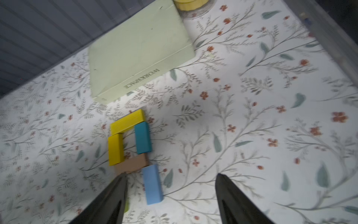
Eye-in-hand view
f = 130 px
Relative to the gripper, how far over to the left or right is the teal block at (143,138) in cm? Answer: left: 6.6 centimeters
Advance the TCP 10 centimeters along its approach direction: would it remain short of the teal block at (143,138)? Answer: yes
